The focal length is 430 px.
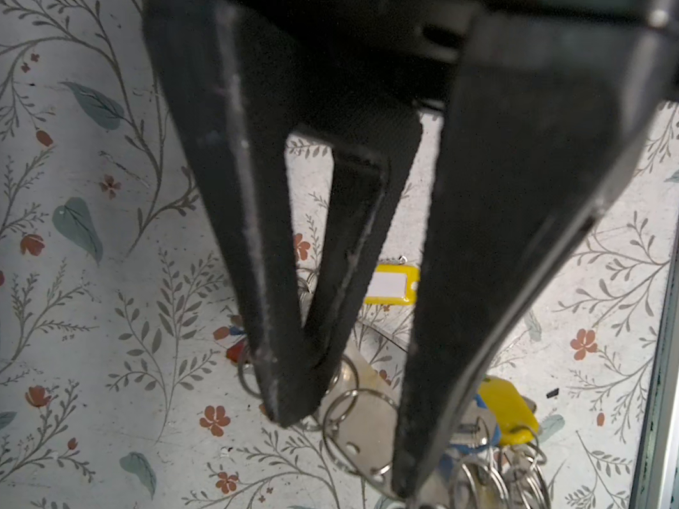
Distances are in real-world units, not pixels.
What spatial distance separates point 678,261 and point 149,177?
32.2cm

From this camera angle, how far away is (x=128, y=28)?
0.839ft

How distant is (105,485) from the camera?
264 mm

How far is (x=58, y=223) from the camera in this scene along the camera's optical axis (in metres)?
0.260

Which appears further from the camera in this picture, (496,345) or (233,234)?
(233,234)

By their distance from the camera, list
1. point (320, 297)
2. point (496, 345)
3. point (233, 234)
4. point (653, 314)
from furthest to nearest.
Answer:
point (653, 314), point (320, 297), point (233, 234), point (496, 345)

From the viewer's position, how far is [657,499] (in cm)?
25.2

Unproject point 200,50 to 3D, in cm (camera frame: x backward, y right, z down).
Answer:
(-7.4, -2.1, -2.9)

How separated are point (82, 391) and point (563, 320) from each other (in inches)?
11.20

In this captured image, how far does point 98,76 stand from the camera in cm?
25.7

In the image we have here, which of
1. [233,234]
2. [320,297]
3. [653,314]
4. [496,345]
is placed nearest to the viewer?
[496,345]

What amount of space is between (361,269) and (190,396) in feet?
0.622

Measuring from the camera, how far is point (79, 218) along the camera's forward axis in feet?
0.852

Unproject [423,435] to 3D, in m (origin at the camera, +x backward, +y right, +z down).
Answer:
(-0.073, 0.015, 0.030)

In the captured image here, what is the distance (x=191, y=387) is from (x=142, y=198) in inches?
4.00

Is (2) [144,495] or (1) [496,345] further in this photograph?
(2) [144,495]

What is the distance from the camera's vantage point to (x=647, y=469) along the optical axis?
0.830ft

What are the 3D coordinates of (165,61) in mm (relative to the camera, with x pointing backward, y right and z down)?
(-79, -28, -29)

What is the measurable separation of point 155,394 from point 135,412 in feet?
0.048

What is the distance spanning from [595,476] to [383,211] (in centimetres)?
25.8

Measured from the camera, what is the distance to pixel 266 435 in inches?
10.24

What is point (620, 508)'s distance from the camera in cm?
25.4

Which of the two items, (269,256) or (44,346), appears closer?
(269,256)
